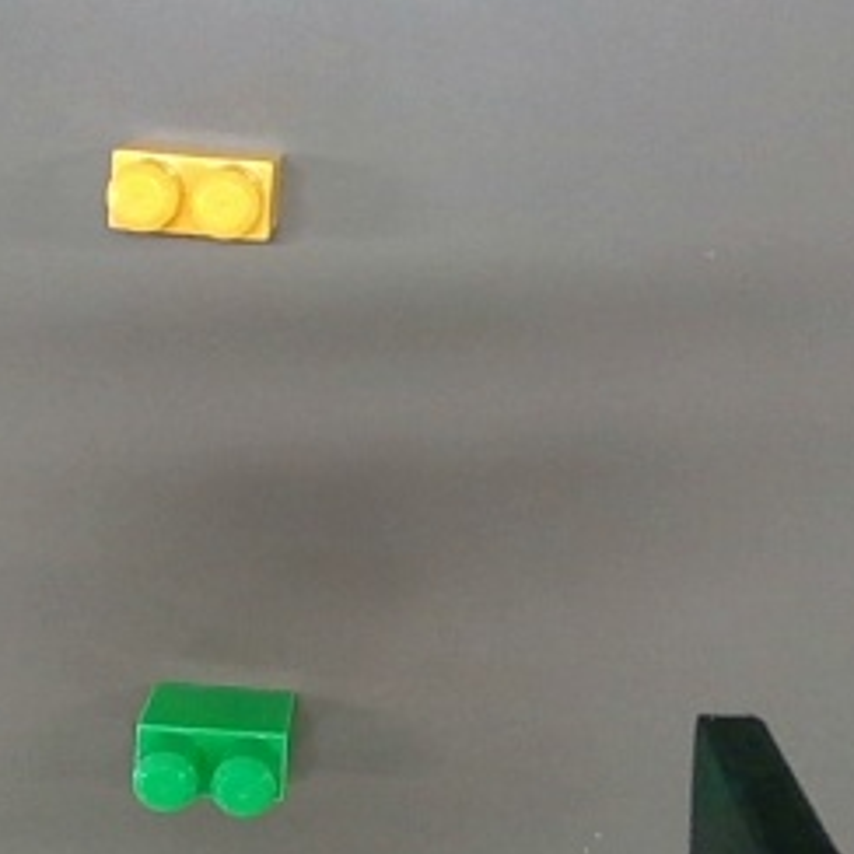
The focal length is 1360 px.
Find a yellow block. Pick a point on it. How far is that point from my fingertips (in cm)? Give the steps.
Where the fingertips would meet: at (300, 745), depth ≈ 16.4 cm
Yellow block: at (197, 197), depth ≈ 51.9 cm
Forward = object depth − fingertip depth = 51.9 − 16.4 = 35.5 cm
Right of the fingertips ≈ -6.1 cm
Down from the fingertips ≈ -7.5 cm
Straight-line distance = √(forward² + right² + down²) = √(35.5² + (-6.1)² + (-7.5)²) = 36.8 cm
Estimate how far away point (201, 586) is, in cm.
58.9
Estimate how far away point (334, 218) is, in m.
0.563
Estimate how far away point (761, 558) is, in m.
0.583
